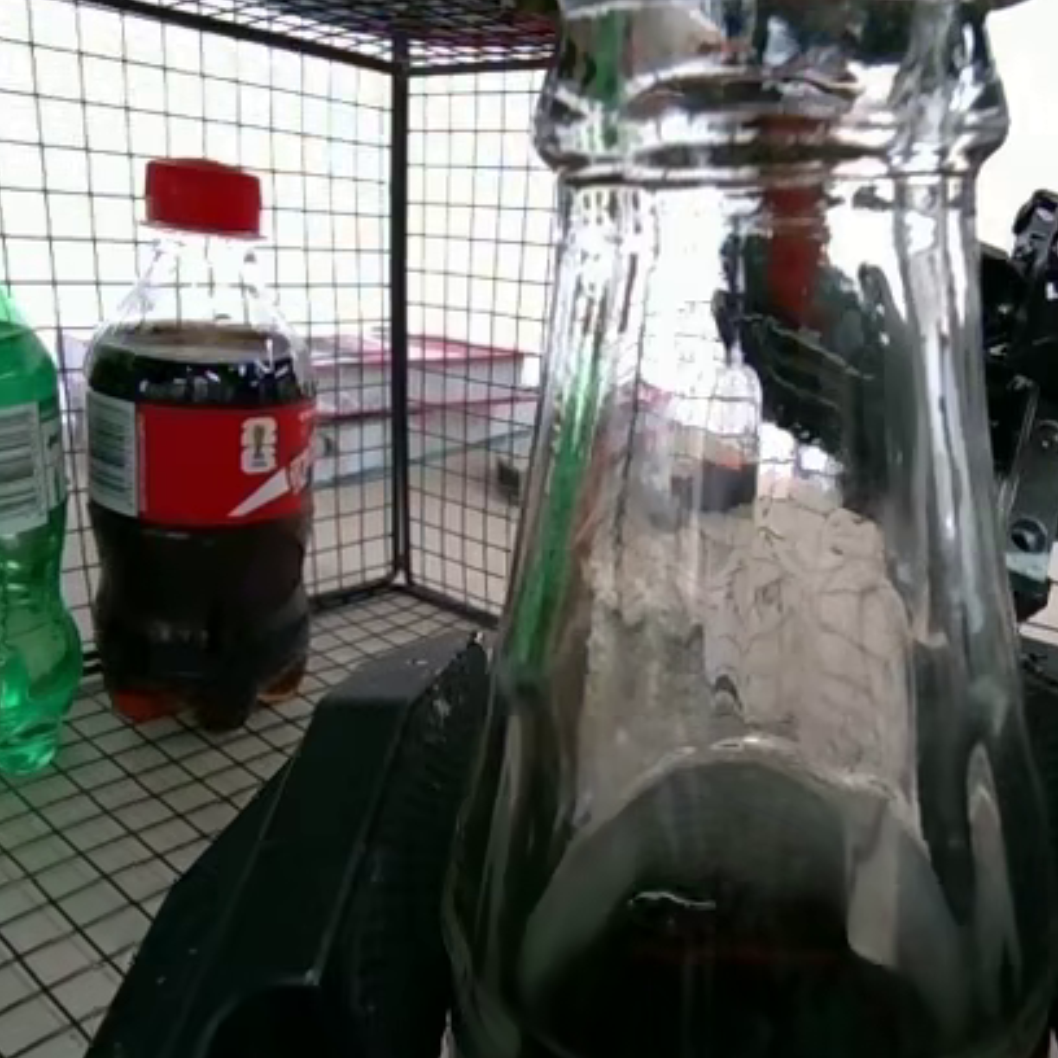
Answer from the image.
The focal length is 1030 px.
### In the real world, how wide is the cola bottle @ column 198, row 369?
62 mm

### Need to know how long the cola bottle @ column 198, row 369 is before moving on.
163 mm

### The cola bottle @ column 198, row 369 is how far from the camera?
286 mm

